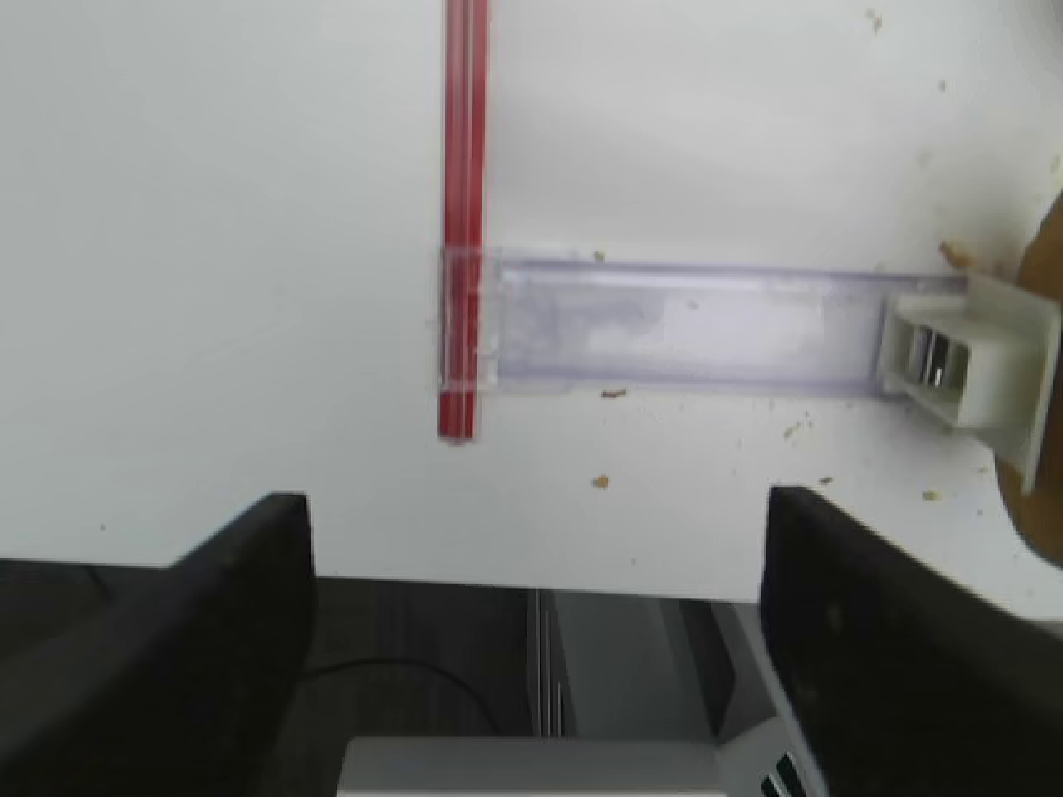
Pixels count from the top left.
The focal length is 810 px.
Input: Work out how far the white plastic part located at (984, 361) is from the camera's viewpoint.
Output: Somewhere near 181 mm.
